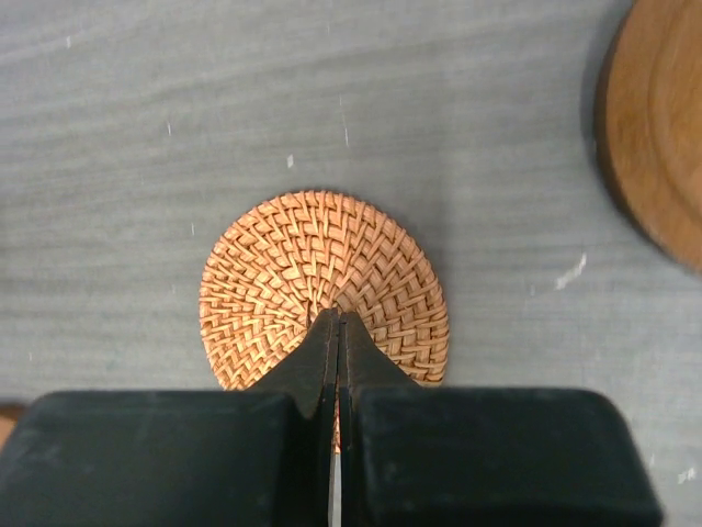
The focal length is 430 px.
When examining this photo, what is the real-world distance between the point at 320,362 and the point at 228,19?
5.16 inches

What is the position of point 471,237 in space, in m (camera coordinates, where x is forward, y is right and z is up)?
(0.142, 0.041, 0.010)

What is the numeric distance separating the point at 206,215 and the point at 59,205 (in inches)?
3.03

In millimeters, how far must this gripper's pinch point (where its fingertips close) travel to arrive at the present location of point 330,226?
32

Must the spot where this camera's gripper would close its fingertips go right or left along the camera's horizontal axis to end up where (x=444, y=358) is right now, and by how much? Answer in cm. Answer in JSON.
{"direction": "right", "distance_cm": 3.6}

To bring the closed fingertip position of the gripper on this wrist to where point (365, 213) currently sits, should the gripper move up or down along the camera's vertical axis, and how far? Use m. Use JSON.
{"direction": "up", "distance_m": 0.036}

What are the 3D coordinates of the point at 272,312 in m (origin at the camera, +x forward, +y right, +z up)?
(0.160, -0.027, -0.016)

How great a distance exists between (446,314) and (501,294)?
0.063 ft

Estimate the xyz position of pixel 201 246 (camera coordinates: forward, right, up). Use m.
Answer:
(0.172, -0.058, 0.009)

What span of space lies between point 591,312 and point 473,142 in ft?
0.214

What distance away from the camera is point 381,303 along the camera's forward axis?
0.147 m

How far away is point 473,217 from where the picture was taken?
0.140m

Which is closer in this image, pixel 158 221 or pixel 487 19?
pixel 487 19

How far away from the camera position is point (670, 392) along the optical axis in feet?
0.430

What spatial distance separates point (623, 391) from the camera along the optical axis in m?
0.135

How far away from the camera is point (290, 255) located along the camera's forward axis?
15.5 cm

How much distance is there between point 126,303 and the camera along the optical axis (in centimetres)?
18.8

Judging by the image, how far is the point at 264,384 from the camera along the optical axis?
0.085 meters

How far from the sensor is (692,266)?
119mm

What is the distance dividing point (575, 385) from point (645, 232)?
0.052 meters

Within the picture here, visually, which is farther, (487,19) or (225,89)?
(225,89)

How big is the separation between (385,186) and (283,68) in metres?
0.056

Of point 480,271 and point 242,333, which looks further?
point 242,333

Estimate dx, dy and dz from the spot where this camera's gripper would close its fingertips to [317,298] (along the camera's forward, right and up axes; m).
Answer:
(0.004, -0.008, 0.007)

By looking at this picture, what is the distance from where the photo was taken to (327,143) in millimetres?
151
